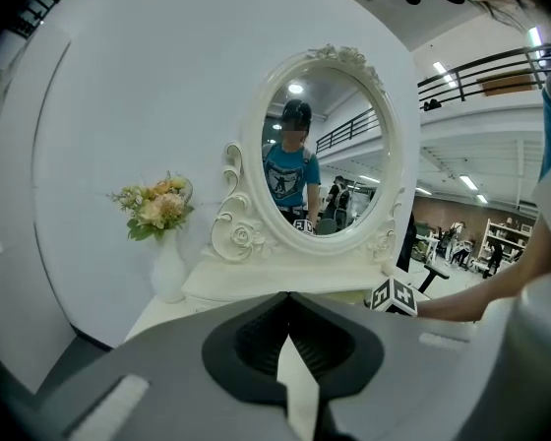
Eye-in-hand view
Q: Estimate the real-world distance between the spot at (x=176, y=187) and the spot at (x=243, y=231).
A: They're about 19.8 centimetres apart.
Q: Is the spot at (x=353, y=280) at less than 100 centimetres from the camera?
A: Yep.
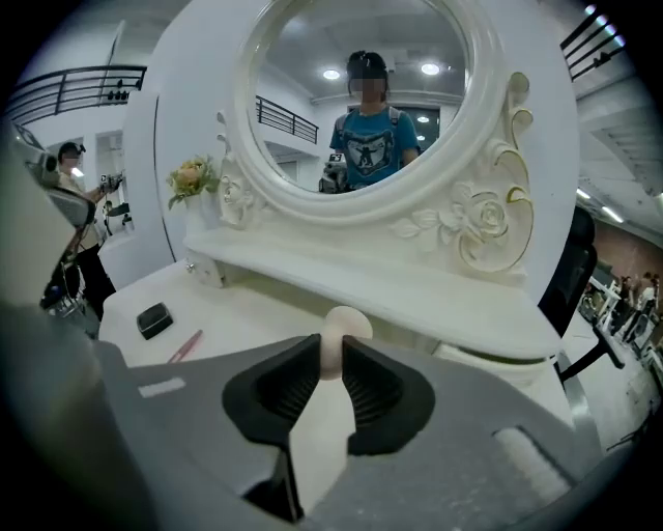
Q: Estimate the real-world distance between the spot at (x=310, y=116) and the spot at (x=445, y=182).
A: They're about 479.5 centimetres apart.
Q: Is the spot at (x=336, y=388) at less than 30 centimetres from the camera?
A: Yep.
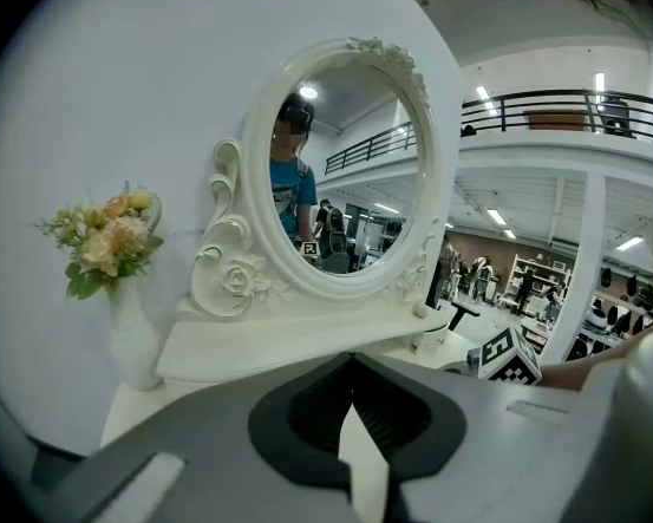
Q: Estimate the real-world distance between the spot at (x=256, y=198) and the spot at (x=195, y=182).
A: They're about 12.2 centimetres apart.
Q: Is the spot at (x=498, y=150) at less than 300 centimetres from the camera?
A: Yep.
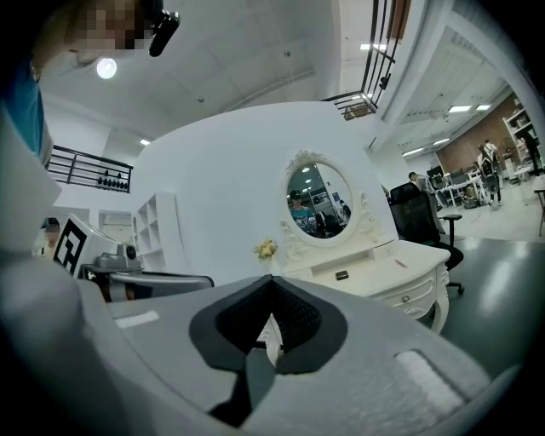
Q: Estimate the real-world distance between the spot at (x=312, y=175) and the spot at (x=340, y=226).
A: They're about 41.2 centimetres apart.
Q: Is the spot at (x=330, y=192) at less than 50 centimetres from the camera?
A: Nope.
